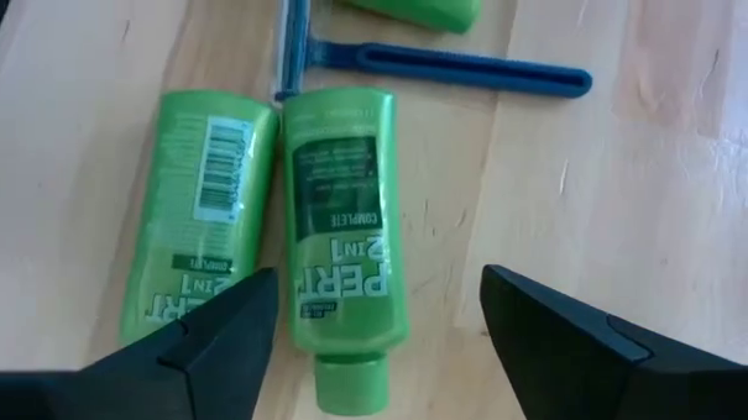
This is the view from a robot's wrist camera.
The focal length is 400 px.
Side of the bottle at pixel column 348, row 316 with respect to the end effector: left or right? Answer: left
